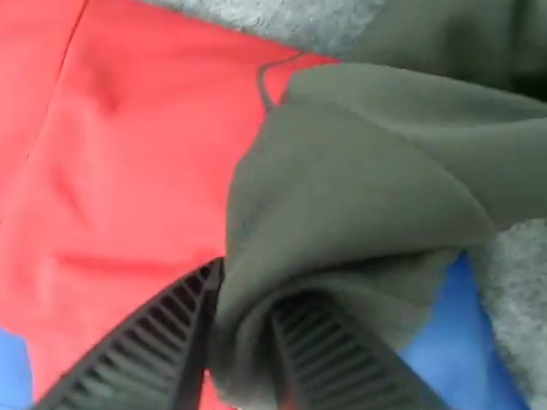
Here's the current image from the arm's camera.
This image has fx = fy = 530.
<question>From where this photo was taken, how far away is the red shirt located at (94,146)? [cm] Use a full sentence.</question>
<answer>The red shirt located at (94,146) lies at roughly 16.7 cm from the camera.</answer>
<question>What's the distance from my viewpoint to the blue shirt located at (460,352)? [cm] Use a full sentence.</question>
<answer>The depth at the blue shirt located at (460,352) is 14.3 cm.</answer>
<question>Need the closer of the surface at (133,396) and the surface at (72,146) to the camera. Use a full sentence.</question>
<answer>When the surface at (133,396) and the surface at (72,146) are compared by distance to the camera, the closer is the surface at (133,396).</answer>
<question>What's the range from the camera to the surface at (151,85)? [cm] Use a full sentence.</question>
<answer>From the lens, the surface at (151,85) is about 17.0 cm away.</answer>
<question>Depth of the surface at (507,255) from the viewer? [cm] Use a full sentence.</question>
<answer>The surface at (507,255) appears at a camera distance of 20.4 cm.</answer>
<question>The surface at (64,269): less than 43 cm from camera?</question>
<answer>yes</answer>
<question>distance camera the surface at (406,389)
[cm] Use a full sentence.</question>
<answer>From the viewpoint of this photo, the surface at (406,389) is 8.7 cm away.</answer>
<question>At what distance from the camera does the surface at (134,136) appear? [cm] Use a full sentence.</question>
<answer>Seen from the camera, the surface at (134,136) lies at a depth of 16.5 cm.</answer>
